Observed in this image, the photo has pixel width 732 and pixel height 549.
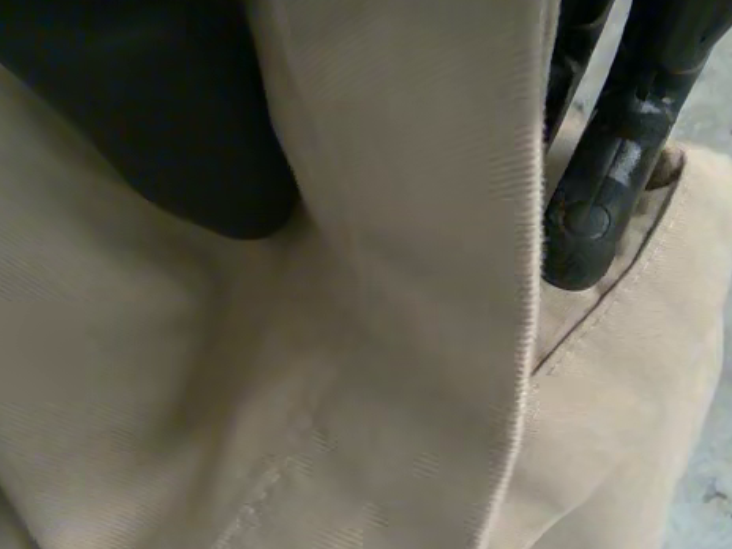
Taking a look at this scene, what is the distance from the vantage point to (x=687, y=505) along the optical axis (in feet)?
1.364

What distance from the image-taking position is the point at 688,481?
16.35 inches

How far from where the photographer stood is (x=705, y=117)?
41.0cm

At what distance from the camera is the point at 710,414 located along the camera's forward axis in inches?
16.14

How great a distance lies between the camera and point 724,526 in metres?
0.407

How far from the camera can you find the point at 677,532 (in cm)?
41.8
